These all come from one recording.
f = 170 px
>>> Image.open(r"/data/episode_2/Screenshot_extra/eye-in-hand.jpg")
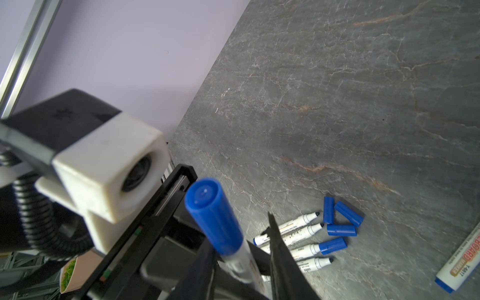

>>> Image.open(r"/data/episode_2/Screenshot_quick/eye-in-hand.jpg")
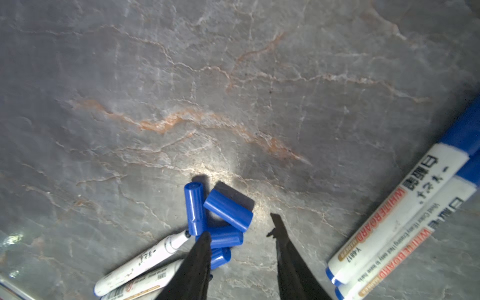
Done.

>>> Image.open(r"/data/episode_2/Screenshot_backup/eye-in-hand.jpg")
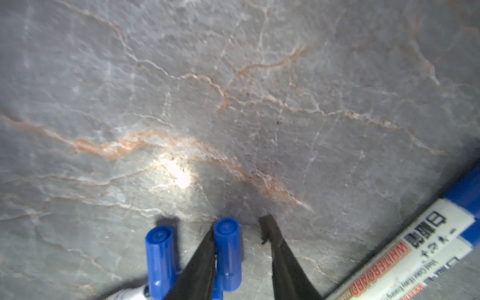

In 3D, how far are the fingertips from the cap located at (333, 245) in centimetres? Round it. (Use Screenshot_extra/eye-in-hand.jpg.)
roughly 20 cm
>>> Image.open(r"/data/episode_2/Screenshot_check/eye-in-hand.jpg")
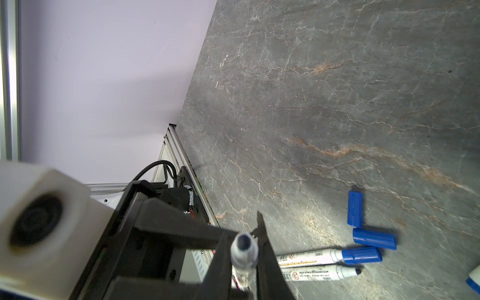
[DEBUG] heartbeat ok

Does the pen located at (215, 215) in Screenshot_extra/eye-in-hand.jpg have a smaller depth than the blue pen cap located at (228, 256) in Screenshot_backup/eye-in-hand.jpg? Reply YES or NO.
YES
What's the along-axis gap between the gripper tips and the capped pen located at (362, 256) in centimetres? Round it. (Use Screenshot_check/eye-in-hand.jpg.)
roughly 4 cm
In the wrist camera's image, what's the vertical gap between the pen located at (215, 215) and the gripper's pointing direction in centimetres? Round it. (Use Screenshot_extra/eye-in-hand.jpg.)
4 cm up
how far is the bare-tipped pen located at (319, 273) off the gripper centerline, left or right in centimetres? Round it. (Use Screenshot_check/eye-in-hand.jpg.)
9 cm to the right
